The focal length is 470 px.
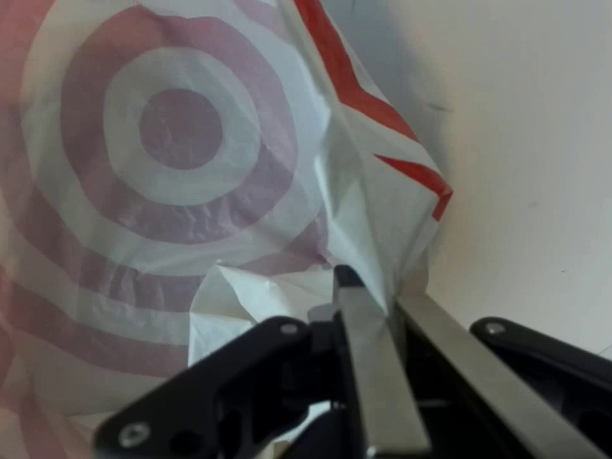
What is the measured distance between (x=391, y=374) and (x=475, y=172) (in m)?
0.20

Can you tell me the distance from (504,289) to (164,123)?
220 millimetres

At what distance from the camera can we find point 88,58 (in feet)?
0.80

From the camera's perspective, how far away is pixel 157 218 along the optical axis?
27.2 cm

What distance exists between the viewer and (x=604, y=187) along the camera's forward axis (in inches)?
10.79

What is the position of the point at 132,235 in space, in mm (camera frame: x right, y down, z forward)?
(-103, 4, 273)

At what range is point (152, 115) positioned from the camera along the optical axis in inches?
10.25

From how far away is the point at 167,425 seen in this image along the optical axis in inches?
3.20

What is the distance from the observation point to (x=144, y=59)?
250mm

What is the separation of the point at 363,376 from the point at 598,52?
9.85 inches

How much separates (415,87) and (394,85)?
0.037ft

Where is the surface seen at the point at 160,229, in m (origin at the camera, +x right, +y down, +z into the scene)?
(-0.087, 0.000, 0.273)

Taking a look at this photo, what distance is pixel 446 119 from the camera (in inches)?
10.20

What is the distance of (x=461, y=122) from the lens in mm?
260

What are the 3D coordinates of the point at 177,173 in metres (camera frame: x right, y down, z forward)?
(-0.075, -0.033, 0.269)

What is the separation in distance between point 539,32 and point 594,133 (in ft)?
0.21

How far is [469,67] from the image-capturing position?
254mm

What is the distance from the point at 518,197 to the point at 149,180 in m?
0.21
